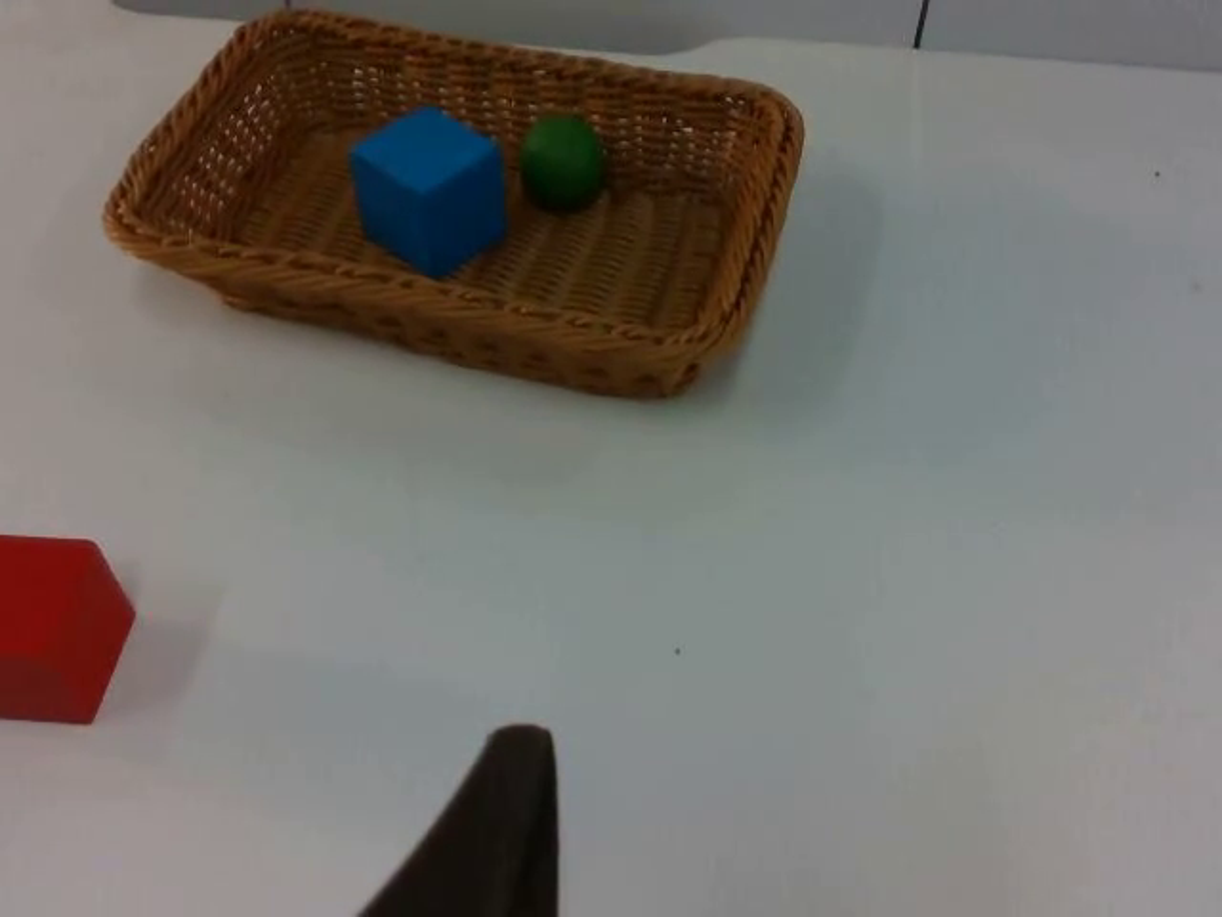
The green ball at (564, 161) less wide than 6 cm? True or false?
True

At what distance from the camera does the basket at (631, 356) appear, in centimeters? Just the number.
47.1

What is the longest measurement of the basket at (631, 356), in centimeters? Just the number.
30.3

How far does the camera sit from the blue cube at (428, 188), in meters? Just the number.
0.523

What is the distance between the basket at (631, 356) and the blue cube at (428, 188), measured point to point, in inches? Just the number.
5.2

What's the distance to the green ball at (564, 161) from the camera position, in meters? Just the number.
0.577

